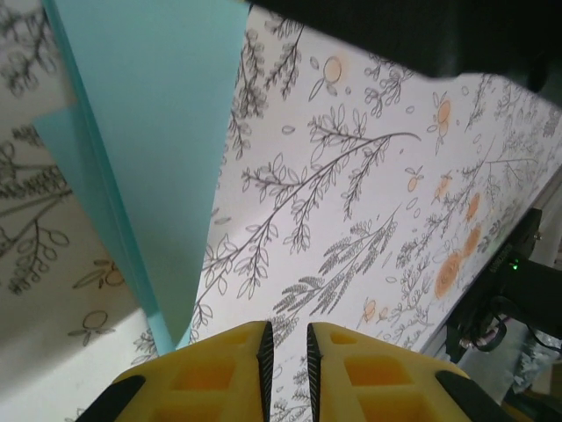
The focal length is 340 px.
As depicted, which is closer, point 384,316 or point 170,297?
point 170,297

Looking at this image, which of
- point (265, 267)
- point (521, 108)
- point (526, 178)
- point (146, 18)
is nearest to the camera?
point (146, 18)

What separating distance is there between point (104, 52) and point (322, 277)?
119mm

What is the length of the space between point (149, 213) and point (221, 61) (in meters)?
0.046

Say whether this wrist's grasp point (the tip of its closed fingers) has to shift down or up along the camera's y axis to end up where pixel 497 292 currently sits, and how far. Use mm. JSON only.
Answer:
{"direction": "down", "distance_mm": 46}

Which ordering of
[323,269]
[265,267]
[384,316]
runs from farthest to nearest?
[384,316]
[323,269]
[265,267]

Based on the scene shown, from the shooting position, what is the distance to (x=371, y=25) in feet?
0.161

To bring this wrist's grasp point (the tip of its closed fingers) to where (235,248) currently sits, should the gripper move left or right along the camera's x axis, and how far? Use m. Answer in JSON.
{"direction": "left", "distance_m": 0.018}

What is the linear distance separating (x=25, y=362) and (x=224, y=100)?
0.084 m

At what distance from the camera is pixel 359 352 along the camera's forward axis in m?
0.071

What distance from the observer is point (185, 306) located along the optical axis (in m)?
0.109

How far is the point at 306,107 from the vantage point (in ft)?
0.389

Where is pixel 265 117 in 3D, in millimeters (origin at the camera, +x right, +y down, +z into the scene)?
(-6, -30, 109)

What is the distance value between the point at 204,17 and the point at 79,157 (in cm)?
4.7

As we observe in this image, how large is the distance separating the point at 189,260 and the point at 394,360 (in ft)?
0.214

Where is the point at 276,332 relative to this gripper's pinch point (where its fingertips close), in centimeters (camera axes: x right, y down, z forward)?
(-0.5, 1.7, 5.2)

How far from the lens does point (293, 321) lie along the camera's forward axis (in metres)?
0.151

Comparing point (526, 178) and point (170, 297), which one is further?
point (526, 178)

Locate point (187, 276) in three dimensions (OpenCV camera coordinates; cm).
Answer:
(-3.0, 2.0, 10.7)

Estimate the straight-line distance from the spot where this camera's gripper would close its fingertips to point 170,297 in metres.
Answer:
0.039

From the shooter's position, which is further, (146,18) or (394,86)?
(394,86)

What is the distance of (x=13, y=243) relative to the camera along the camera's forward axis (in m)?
0.074

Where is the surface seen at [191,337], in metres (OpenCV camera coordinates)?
(-0.031, 0.043, 0.116)

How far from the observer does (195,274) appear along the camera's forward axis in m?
0.109

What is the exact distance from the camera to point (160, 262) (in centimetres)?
9.9

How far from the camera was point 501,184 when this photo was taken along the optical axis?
0.954 feet
